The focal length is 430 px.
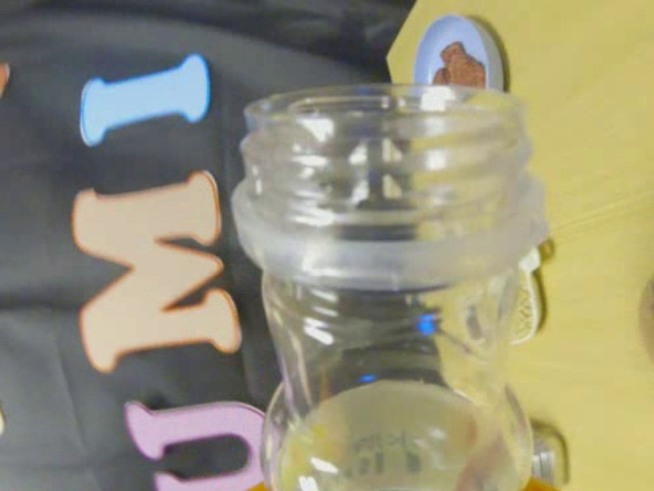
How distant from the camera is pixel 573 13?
27.5 centimetres

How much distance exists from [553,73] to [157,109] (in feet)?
2.357

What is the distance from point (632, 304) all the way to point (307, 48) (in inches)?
32.31

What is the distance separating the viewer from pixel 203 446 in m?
0.685

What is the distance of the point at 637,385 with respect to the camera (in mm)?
239

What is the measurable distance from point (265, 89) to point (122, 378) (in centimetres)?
66.7

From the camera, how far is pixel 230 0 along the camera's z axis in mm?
851

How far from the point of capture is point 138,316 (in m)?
0.711

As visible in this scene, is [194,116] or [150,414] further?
[194,116]

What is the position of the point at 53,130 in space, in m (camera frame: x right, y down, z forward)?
(-0.589, -0.298, 0.761)

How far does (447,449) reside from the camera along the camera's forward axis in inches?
3.25

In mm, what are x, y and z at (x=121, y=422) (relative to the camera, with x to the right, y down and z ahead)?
(-396, 349, 677)

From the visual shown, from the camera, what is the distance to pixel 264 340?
28.56 inches

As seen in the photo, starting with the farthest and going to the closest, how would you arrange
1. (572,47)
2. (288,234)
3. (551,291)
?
(551,291) > (572,47) > (288,234)

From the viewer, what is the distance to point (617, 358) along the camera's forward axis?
26.5cm

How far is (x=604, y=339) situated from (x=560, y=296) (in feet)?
0.223

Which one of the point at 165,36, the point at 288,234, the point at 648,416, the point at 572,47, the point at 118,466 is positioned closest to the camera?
the point at 288,234

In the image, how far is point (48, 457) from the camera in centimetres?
65.0

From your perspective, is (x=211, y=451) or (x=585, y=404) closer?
(x=585, y=404)

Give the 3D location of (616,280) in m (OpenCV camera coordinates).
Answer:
(0.212, 0.024, 0.270)

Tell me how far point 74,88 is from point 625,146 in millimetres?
994

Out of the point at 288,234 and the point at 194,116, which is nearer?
the point at 288,234

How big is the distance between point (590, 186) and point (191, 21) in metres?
0.920
